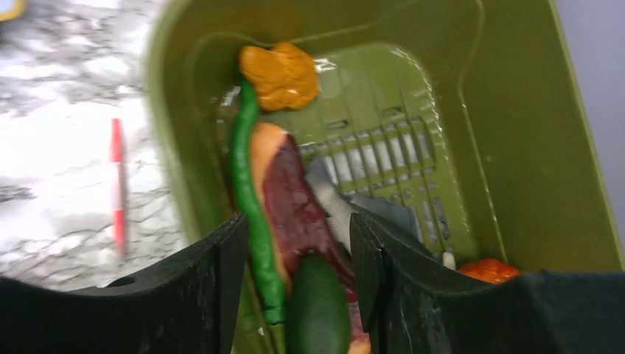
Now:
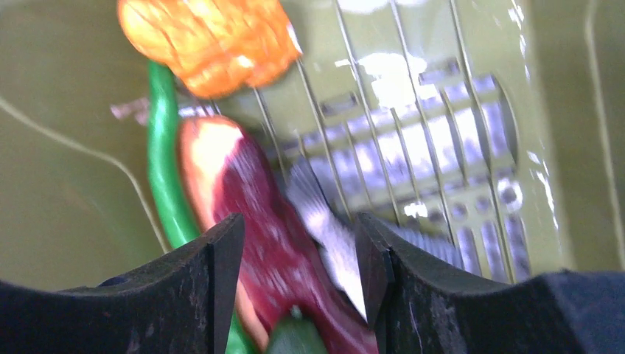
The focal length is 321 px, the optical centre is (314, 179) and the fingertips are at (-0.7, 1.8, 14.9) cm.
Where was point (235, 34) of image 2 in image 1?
[293, 76]
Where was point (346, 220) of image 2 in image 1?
[345, 196]
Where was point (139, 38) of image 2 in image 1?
[248, 68]
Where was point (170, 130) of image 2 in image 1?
[251, 124]
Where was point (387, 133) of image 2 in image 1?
[365, 144]
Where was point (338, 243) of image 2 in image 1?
[340, 210]
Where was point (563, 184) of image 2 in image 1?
[460, 177]
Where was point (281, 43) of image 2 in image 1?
[313, 86]
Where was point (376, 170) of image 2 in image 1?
[359, 166]
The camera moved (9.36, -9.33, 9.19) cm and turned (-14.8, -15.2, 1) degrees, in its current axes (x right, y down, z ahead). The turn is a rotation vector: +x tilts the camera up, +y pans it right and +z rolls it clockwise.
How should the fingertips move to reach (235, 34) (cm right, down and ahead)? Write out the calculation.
Match in image 1: (293, 76)
Lens distortion: small
Without the rotation = (293, 76) rotated by (14.8, 15.2, -1) degrees = (380, -30)
Parallax in x = 380 - 235 = 145 px
Pixels from centre = 380 - 314 = 66 px
Depth = (focal length * move right - pixels from centre * move ahead) / parallax = (321 * 9.36 - 66 * 9.19) / 145 = (3004.56 - 606.54) / 145 = 2398.02 / 145 = 16.5 cm
Right of the camera = (x - centre x) * depth / focal length = (235 - 314) * 16.5 / 321 = -4.1 cm
Down from the camera = (y - centre y) * depth / focal length = (34 - 179) * 16.5 / 321 = -7.5 cm
From the fingertips = (right, down, depth) - fingertips = (-4.1, -7.5, 16.5) - (-0.7, 1.8, 14.9) = (-3.4, -9.3, 1.6) cm
Would the fingertips close on that exact spot? no
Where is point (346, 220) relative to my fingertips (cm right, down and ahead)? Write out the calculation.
Match in image 1: (345, 196)
Lens distortion: small
Without the rotation = (345, 196) rotated by (14.8, 15.2, -1) degrees = (437, 109)
Parallax in y = 109 - 220 = -111 px
Pixels from centre = 109 - 179 = -70 px
Depth = (focal length * move down - pixels from centre * move ahead) / parallax = (321 * (-9.33) - (-70) * 9.19) / (-111) = (-2994.93 - (-643.3)) / (-111) = -2351.63 / (-111) = 21.2 cm
Right of the camera = (x - centre x) * depth / focal length = (346 - 314) * 21.2 / 321 = 2.1 cm
Down from the camera = (y - centre y) * depth / focal length = (220 - 179) * 21.2 / 321 = 2.7 cm
From the fingertips = (right, down, depth) - fingertips = (2.1, 2.7, 21.2) - (-0.7, 1.8, 14.9) = (2.8, 0.9, 6.3) cm
Would the fingertips close on that exact spot? no
